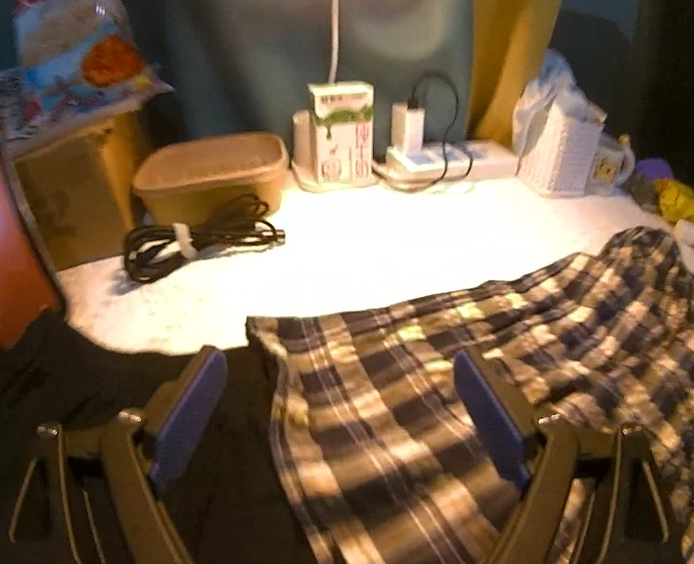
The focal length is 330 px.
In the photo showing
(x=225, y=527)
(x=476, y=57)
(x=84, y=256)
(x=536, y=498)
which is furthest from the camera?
(x=476, y=57)

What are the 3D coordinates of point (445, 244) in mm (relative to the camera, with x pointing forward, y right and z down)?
(299, 93, -35)

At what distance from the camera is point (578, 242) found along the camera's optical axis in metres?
0.304

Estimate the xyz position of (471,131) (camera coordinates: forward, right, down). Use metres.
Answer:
(0.429, 0.189, -0.224)

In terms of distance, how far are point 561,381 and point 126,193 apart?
396mm

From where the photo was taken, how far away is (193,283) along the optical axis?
25.5cm

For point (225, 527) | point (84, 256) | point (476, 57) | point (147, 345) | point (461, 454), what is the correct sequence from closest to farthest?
point (225, 527) → point (461, 454) → point (147, 345) → point (84, 256) → point (476, 57)

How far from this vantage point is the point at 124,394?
150 millimetres

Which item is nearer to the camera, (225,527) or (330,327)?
(225,527)

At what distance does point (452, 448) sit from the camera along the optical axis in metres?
0.147

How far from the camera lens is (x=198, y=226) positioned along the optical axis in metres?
0.279

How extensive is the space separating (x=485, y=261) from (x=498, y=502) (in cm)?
21.4

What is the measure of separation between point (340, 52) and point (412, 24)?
9.0 cm

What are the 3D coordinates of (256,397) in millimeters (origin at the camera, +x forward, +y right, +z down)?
(159, -46, 61)

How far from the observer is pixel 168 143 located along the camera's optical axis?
0.380 metres

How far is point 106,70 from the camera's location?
0.704 feet

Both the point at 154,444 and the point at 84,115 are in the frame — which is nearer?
the point at 154,444

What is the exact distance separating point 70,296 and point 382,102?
16.43 inches

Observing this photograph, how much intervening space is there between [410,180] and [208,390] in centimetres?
34.0

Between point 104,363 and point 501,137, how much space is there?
1.782 feet

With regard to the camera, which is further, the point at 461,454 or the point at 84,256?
the point at 84,256

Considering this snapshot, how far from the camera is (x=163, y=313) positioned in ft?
0.753

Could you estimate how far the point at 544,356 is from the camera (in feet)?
0.654
